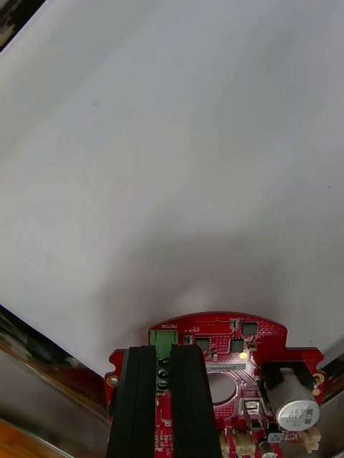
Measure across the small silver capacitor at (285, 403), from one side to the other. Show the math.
Physical size ~ 1.6 cm
Edge pixels: (272, 411), (309, 390)
Size in the image = sqrt((309 - 272)**2 + (411 - 390)**2) = 43 px
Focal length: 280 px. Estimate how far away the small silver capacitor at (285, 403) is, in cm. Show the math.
Depth = focal length * physical size / size in the image = 280 * 1.6 / 43 = 10.4 cm
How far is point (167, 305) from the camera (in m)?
0.134
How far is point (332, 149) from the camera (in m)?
0.117
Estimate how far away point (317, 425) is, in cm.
14.6
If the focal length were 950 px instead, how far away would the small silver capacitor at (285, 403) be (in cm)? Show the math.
Depth = focal length * physical size / size in the image = 950 * 1.6 / 43 = 35.3 cm
